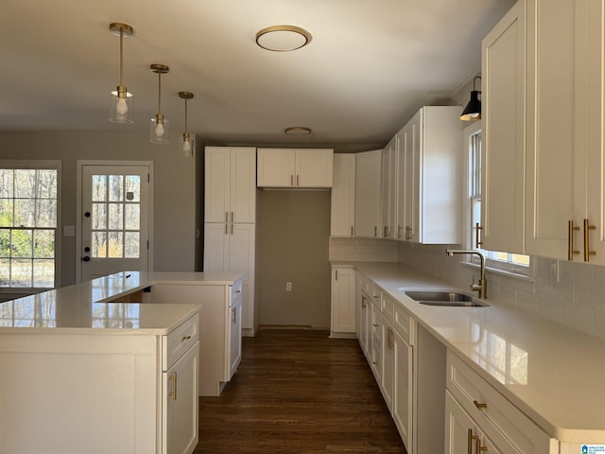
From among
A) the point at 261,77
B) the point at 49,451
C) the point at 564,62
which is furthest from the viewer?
the point at 261,77

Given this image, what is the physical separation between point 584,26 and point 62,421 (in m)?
2.41

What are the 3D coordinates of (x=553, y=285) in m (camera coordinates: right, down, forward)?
(1.18, 0.27, 1.94)

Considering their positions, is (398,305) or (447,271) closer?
(398,305)

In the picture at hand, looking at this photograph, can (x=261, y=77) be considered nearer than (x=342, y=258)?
Yes

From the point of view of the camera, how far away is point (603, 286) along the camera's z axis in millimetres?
1603

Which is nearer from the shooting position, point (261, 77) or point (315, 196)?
point (261, 77)

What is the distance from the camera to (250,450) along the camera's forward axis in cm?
246

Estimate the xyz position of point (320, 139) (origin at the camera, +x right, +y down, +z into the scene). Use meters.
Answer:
(0.23, -1.07, 5.07)

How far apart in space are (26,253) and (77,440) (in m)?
3.99

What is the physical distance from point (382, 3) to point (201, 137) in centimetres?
339

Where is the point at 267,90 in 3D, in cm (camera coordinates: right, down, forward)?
(-27, -108, 326)

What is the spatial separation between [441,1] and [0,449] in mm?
2827

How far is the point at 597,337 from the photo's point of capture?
164 cm

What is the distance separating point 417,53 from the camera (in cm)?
255

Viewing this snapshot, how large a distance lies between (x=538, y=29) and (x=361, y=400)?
268 centimetres

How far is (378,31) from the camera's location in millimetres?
2279

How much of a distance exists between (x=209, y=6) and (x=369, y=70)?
1.21 metres

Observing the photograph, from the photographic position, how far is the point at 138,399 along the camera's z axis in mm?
1764

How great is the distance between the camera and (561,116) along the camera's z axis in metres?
1.36

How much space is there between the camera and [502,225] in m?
1.78

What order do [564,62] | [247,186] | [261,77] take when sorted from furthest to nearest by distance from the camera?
[247,186] → [261,77] → [564,62]

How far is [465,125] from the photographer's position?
2953mm
